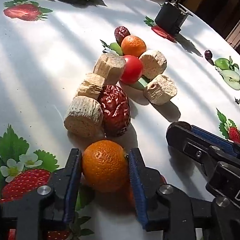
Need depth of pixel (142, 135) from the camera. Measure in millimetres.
175 millimetres
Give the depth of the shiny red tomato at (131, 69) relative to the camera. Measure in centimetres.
18.9 centimetres
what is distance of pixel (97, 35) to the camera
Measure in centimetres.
24.2 centimetres
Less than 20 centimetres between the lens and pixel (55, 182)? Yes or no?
yes
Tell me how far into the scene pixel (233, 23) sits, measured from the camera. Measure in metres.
1.930 metres
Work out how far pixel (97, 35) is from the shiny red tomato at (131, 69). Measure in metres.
0.094 metres
